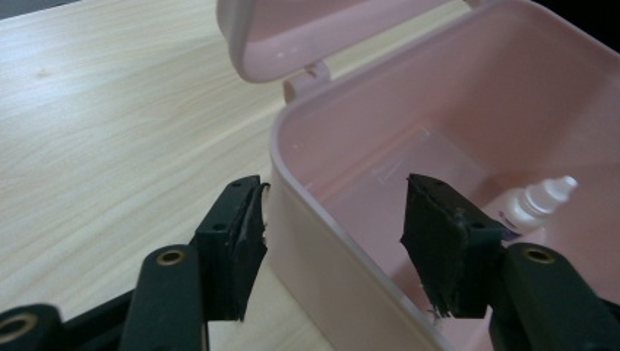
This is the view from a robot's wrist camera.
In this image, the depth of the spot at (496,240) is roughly 7 cm.
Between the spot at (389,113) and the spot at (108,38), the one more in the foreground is the spot at (389,113).
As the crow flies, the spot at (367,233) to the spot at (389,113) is 9 cm.
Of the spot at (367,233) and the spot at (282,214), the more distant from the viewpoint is the spot at (367,233).
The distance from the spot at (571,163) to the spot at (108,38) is 40 cm.
